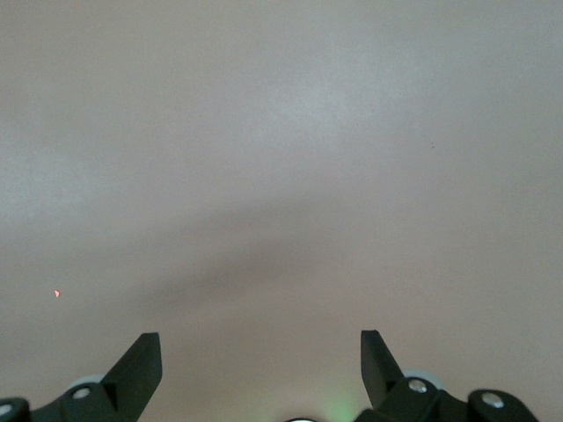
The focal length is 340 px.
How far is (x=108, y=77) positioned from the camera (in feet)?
1.93

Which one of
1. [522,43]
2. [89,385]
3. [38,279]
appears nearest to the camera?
[89,385]

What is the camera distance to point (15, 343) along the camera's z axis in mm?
680

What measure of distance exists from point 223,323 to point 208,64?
48.4 centimetres

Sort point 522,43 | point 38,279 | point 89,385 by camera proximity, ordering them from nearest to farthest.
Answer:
point 89,385 < point 522,43 < point 38,279

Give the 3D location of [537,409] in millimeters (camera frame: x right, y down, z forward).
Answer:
(532, 414, 710)

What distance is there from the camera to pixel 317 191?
62.7 centimetres

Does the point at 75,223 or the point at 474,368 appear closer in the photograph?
the point at 75,223

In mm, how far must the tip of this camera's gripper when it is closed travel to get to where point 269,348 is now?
563

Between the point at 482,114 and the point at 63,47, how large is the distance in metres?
0.74

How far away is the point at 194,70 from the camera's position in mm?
588

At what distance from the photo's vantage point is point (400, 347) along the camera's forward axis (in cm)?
68.4

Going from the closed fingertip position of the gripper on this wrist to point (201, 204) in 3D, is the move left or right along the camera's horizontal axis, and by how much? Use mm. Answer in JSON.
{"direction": "left", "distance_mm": 142}

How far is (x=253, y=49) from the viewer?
1.908ft

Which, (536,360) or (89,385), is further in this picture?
(536,360)

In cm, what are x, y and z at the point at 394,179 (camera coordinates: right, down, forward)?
(20.3, -6.0, 62.3)

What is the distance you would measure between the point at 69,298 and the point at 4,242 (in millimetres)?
159

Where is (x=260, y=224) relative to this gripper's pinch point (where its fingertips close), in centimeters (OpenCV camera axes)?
(-3.2, -3.7, 47.4)

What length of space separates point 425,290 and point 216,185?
44.8cm

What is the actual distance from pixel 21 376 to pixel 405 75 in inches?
37.50

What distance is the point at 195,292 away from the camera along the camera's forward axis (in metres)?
0.66

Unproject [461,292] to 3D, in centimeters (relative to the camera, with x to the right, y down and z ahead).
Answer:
(34.8, 15.7, 66.3)

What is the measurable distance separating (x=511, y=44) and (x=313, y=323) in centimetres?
61.6

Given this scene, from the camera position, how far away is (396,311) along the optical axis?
67.0 cm

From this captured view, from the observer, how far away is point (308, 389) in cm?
70.1

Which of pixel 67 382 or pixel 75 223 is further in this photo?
pixel 67 382

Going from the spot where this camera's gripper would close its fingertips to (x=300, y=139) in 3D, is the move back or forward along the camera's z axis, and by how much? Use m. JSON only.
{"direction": "forward", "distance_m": 0.446}
